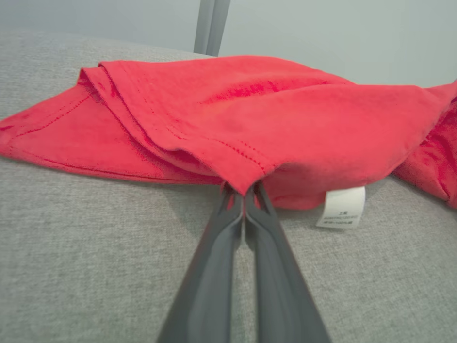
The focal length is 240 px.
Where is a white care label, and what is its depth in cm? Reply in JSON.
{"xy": [343, 208], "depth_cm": 13.9}
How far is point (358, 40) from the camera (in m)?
0.696
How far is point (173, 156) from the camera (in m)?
0.136
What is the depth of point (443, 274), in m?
0.153
